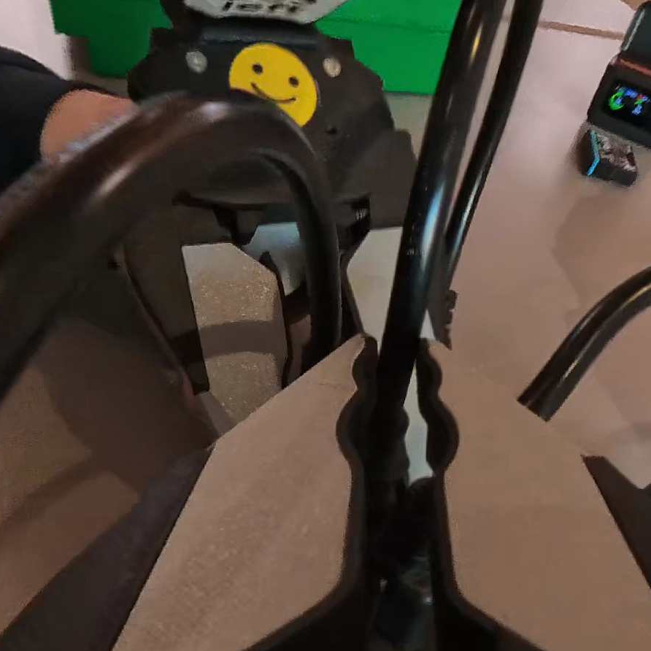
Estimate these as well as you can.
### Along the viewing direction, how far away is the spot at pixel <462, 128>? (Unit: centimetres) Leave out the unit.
12.0

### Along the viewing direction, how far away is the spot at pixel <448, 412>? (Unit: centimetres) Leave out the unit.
10.2

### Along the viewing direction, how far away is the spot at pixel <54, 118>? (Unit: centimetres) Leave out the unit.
25.4

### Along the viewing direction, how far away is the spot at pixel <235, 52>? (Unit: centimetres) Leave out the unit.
18.6

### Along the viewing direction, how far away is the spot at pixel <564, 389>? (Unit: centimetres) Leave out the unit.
12.3

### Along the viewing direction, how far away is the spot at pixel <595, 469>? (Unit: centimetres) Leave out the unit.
8.5

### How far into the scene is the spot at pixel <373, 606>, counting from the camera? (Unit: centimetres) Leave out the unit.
15.2

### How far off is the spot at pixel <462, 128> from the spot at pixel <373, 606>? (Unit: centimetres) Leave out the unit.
12.1

